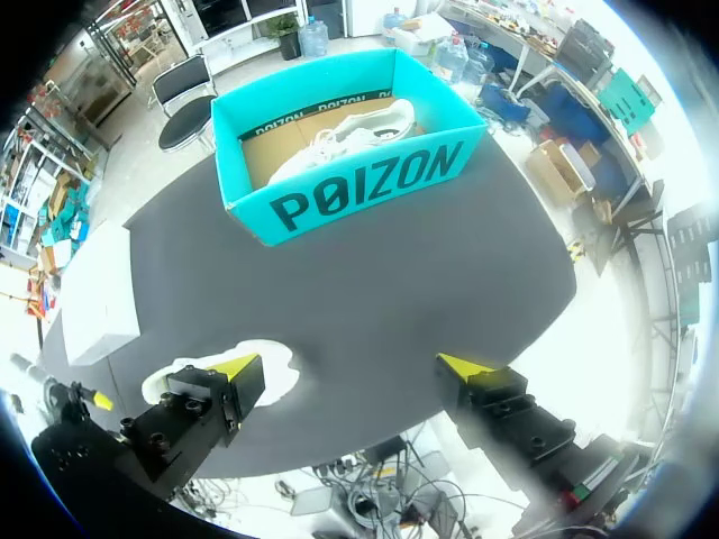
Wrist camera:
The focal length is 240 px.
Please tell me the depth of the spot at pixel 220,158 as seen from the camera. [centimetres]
28
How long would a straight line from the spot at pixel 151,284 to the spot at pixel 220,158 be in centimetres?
35
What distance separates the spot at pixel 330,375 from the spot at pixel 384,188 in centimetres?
32
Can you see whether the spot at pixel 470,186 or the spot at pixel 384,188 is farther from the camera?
spot at pixel 470,186
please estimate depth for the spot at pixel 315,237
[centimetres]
41
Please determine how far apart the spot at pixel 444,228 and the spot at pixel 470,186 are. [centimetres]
12
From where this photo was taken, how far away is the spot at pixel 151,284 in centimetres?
40
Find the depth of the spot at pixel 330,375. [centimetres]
36
